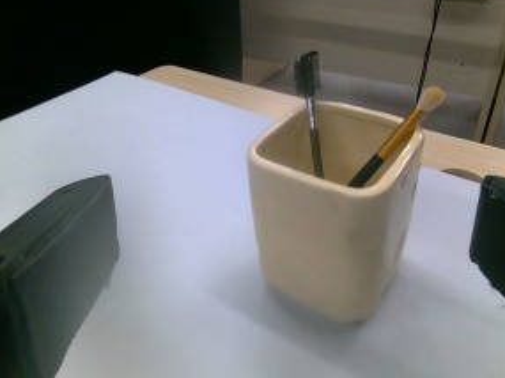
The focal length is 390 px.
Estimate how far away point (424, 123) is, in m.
1.601
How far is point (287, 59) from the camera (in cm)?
169.4
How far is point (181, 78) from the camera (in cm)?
64.6
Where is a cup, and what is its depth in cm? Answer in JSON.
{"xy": [332, 228], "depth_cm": 19.2}
